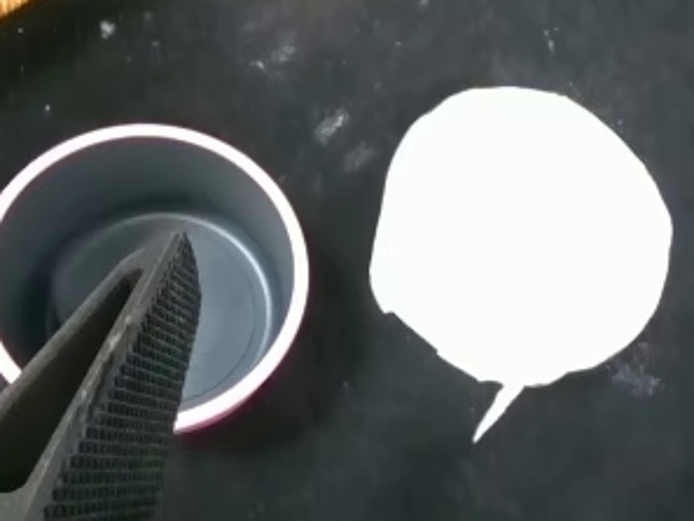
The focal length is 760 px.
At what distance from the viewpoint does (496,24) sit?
0.317m

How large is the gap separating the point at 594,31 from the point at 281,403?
20.9 centimetres

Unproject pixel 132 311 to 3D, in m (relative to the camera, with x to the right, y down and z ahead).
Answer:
(-0.025, 0.006, 0.093)

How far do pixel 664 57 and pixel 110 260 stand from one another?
24.7cm

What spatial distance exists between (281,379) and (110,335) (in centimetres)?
17.0

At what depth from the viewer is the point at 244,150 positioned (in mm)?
283

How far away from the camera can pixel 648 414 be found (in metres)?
0.271

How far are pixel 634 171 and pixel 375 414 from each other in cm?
12.7

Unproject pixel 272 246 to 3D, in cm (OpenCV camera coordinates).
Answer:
(-2.3, -0.4, 24.5)

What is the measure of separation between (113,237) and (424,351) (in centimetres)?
11.4

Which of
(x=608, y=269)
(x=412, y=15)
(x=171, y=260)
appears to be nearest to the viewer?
(x=171, y=260)

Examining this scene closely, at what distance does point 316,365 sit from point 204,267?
52 millimetres

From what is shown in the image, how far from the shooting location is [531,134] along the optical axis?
0.265 m

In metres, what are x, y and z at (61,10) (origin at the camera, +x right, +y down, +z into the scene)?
(-0.104, -0.092, 0.289)

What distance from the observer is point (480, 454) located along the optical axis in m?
0.258

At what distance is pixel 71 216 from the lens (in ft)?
0.804

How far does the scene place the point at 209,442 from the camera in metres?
0.248

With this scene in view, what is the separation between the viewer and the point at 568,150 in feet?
0.868

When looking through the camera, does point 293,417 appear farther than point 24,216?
Yes

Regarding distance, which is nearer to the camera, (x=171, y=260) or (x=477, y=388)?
(x=171, y=260)

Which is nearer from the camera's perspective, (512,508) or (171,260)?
(171,260)

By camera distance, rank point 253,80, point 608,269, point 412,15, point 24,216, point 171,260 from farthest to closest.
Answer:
point 412,15 → point 253,80 → point 608,269 → point 24,216 → point 171,260

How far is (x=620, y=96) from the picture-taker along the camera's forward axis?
0.315 m
